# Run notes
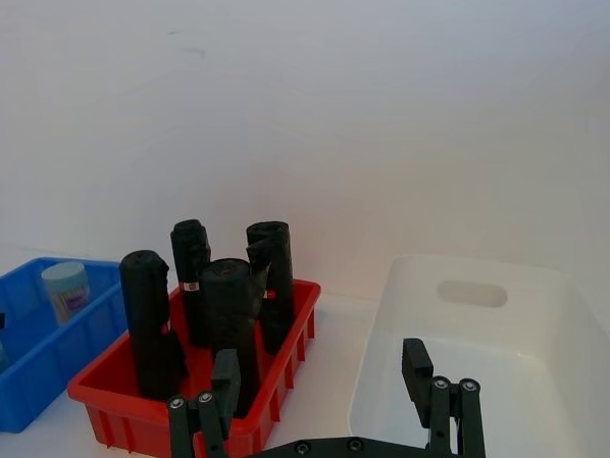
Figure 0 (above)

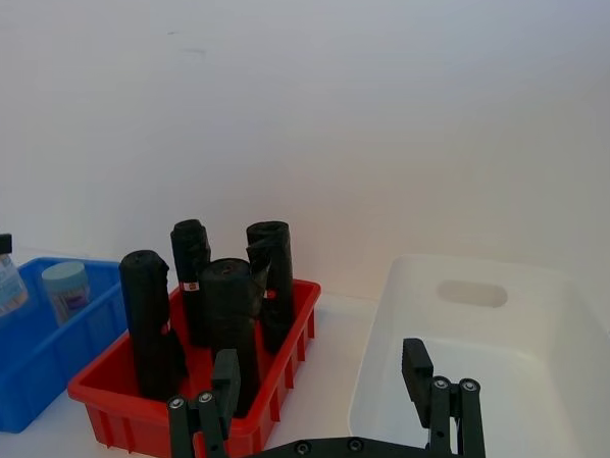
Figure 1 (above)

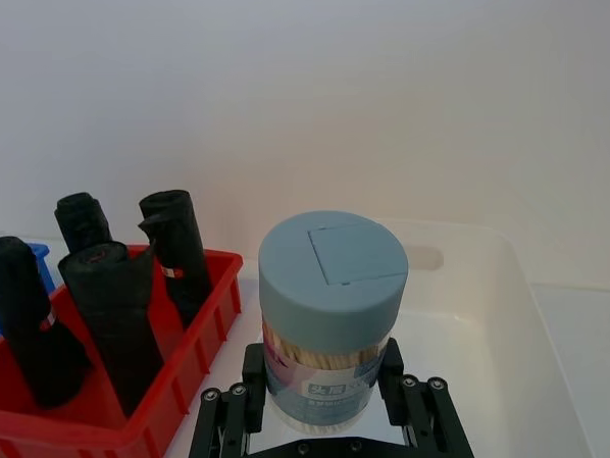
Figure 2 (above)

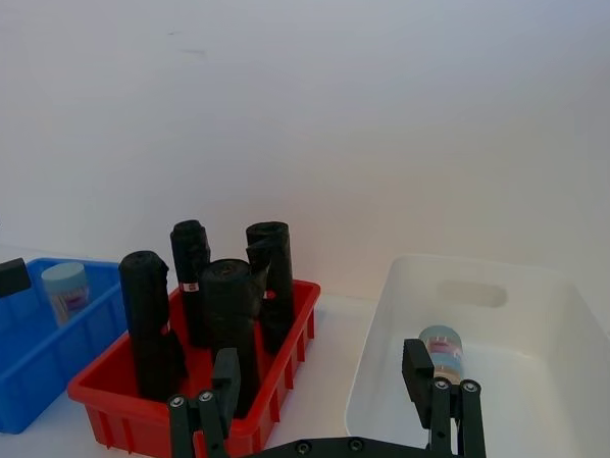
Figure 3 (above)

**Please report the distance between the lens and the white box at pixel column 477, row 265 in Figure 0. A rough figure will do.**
47 cm

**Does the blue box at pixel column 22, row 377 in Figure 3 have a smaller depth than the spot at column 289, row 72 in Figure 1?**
Yes

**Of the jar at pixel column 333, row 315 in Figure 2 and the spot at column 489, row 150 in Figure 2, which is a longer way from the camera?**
The spot at column 489, row 150 in Figure 2

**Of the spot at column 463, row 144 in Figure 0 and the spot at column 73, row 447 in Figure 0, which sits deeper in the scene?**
The spot at column 463, row 144 in Figure 0

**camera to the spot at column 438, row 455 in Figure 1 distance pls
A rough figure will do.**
11 cm

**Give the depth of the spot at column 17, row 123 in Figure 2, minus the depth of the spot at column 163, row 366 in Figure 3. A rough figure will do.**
16 cm

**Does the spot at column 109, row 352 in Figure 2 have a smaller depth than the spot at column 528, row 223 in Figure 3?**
Yes

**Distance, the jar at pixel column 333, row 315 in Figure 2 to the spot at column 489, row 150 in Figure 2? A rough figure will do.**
40 cm

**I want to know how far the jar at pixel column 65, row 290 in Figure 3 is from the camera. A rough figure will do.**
52 cm

